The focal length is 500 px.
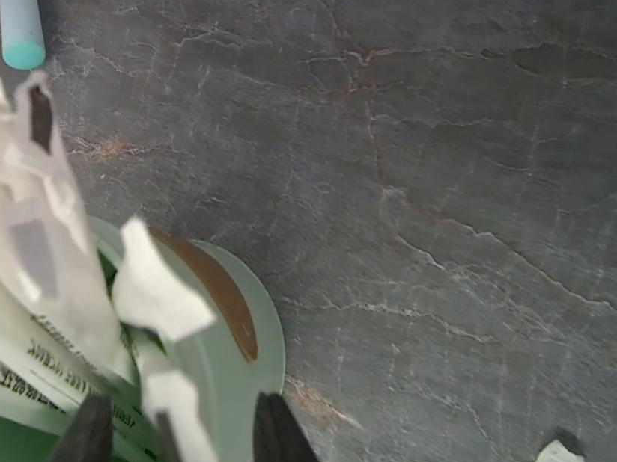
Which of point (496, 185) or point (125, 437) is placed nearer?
point (125, 437)

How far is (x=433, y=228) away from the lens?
0.875ft

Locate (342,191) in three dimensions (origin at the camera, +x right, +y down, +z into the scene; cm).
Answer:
(1.5, -2.0, 27.0)

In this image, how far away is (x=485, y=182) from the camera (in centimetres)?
26.7

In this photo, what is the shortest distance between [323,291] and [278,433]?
0.179 m

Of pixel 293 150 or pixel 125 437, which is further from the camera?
pixel 293 150

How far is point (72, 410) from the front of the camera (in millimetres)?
129

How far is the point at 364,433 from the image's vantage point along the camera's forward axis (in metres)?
0.262

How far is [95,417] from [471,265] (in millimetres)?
209

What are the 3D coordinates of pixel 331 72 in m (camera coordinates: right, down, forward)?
(0.011, -0.080, 0.275)

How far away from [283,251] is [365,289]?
42mm

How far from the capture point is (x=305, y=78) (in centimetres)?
27.5

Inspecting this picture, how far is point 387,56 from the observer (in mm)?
274

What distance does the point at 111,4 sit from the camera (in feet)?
0.939

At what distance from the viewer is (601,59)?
26.8 cm

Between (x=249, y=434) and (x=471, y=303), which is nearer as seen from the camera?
(x=249, y=434)

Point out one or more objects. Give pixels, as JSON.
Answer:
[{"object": "single straw", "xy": [183, 459]}]

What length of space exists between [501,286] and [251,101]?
0.472 feet
